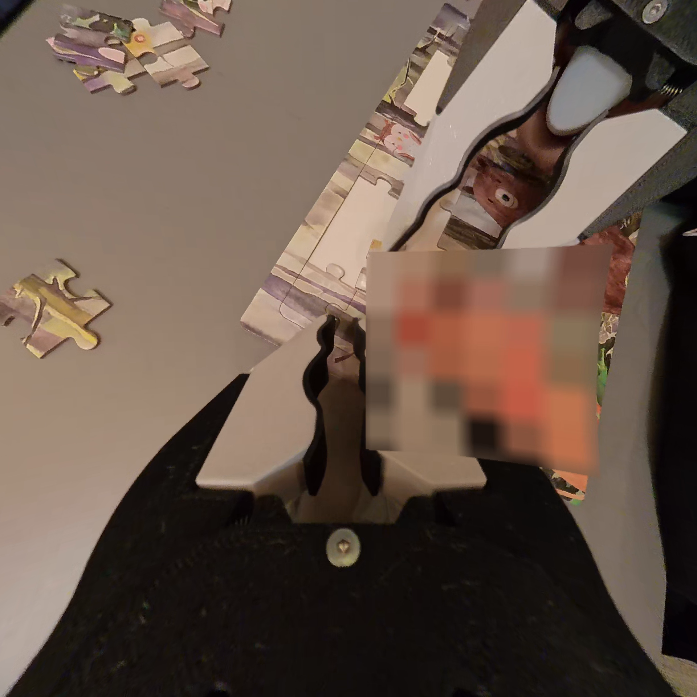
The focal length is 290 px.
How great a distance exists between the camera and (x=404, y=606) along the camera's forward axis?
4.4 centimetres

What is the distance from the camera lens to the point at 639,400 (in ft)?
0.64

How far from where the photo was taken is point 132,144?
15.1 cm

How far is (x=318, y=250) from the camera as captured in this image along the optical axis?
6.44 inches

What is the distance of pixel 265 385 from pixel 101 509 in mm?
95

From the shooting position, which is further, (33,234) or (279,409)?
(33,234)

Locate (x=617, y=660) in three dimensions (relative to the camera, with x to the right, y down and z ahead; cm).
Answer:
(3.8, 4.5, 4.2)

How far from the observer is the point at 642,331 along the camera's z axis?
209mm

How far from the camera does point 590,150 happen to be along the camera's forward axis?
0.11 metres

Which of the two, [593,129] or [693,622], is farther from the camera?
[693,622]

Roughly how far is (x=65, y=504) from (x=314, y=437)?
0.12 m

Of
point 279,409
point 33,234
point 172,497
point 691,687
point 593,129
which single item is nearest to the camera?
point 172,497

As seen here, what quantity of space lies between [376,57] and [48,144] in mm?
203

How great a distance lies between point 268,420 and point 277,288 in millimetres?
91

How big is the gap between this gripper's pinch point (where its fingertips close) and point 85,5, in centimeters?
22.3

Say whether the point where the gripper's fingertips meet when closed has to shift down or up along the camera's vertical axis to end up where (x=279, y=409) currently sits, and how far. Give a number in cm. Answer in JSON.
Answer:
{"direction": "down", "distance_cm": 3.2}

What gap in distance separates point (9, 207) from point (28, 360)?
72 mm

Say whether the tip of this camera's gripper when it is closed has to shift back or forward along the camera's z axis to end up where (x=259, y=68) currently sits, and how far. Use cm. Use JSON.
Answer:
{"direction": "forward", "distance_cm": 2.6}

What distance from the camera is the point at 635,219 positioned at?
0.755 ft

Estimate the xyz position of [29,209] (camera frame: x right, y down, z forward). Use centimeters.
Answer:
(-14.6, -6.4, 13.4)

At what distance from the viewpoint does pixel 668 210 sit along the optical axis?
24.3 centimetres

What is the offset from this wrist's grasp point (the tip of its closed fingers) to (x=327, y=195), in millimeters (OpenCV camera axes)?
(-12, -75, 19)

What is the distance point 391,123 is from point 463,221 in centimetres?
8.0

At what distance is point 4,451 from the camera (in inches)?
4.53

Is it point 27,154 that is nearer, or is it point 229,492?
point 229,492

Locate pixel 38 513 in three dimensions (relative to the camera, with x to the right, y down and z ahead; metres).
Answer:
(-0.121, 0.064, 0.114)

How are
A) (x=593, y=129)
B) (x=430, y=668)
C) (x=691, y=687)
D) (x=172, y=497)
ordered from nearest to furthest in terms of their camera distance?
(x=430, y=668)
(x=172, y=497)
(x=593, y=129)
(x=691, y=687)
